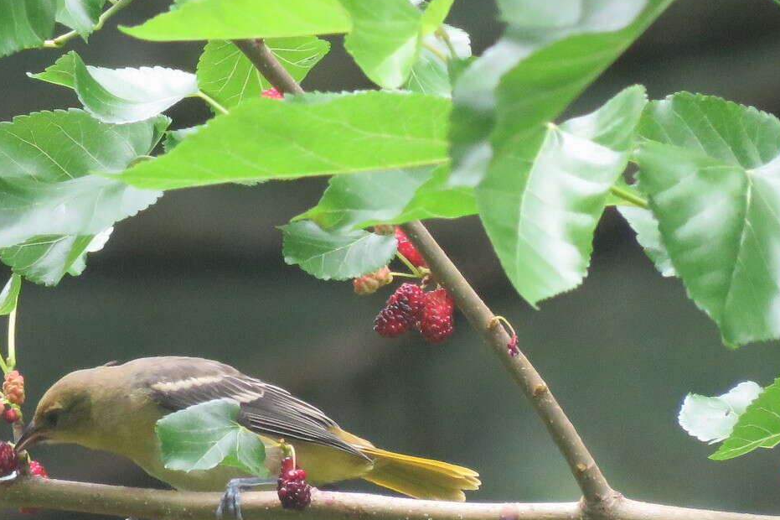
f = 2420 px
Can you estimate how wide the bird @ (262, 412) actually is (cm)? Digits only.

5.5

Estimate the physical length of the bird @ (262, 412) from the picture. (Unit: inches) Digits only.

6.6

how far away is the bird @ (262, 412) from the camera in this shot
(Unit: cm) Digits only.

90.0

